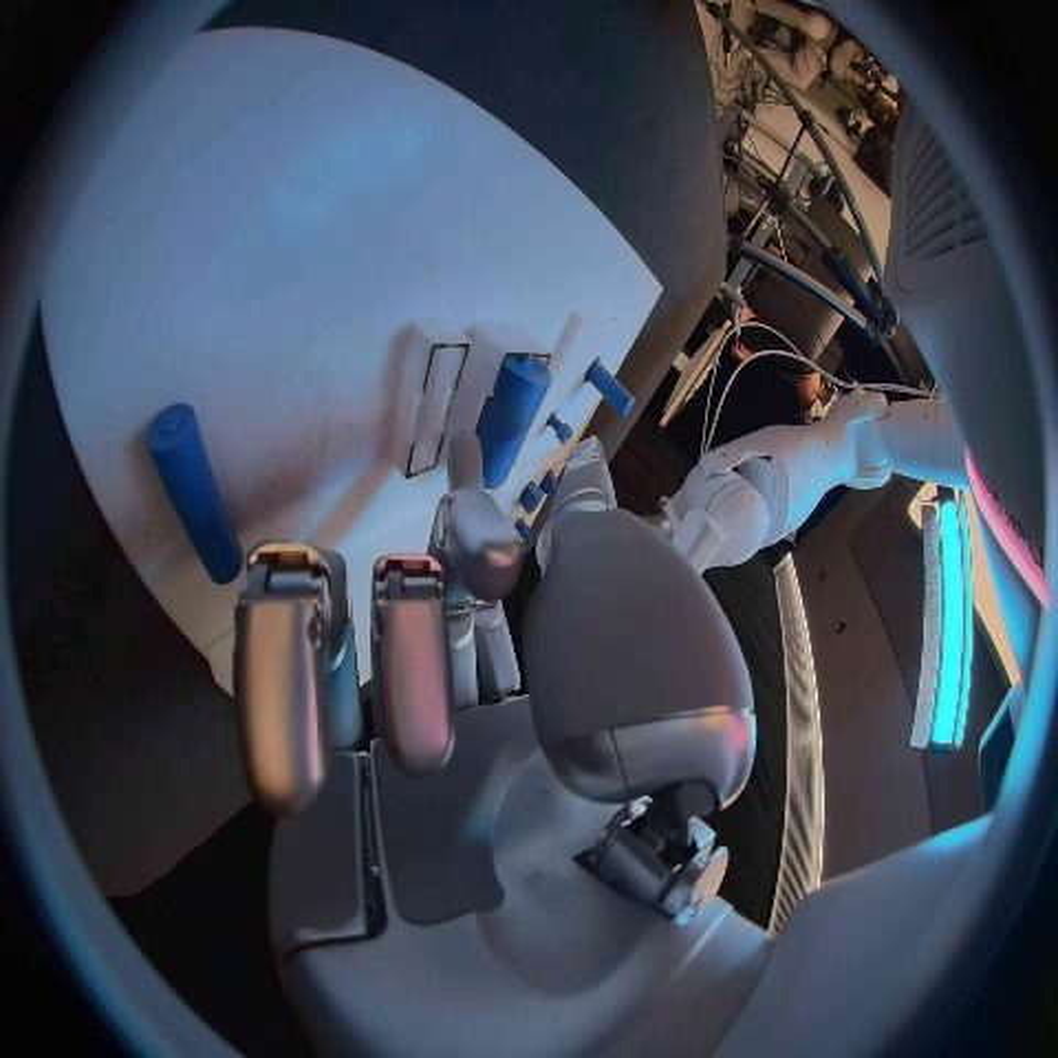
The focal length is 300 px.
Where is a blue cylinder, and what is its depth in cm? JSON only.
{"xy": [519, 386], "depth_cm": 12.5}
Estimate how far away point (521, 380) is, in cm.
12.3
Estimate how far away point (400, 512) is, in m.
0.16
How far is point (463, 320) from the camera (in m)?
0.11
